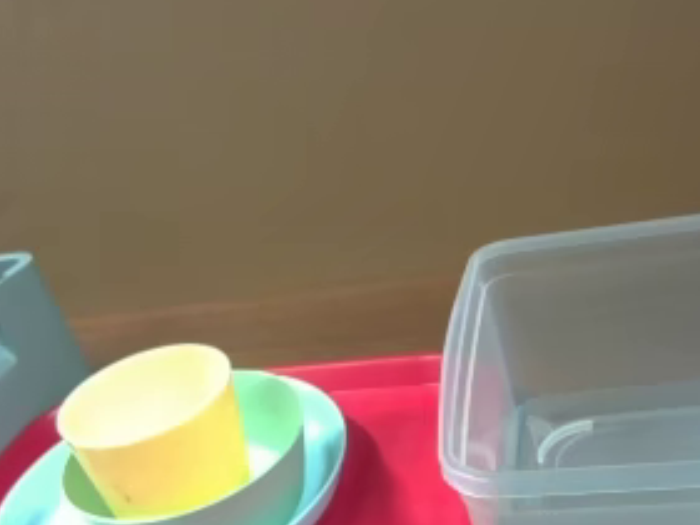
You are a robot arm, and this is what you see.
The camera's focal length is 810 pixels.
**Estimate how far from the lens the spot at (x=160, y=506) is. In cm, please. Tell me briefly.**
About 34 cm.

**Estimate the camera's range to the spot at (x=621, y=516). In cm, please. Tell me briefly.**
22 cm.

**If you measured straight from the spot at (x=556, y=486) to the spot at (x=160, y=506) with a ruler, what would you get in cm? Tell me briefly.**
approx 18 cm

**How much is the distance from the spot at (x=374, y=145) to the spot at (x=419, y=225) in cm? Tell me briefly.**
Around 7 cm.

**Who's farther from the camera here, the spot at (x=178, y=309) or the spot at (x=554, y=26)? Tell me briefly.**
The spot at (x=178, y=309) is farther.

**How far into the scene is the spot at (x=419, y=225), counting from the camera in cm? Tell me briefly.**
It's roughly 63 cm from the lens.

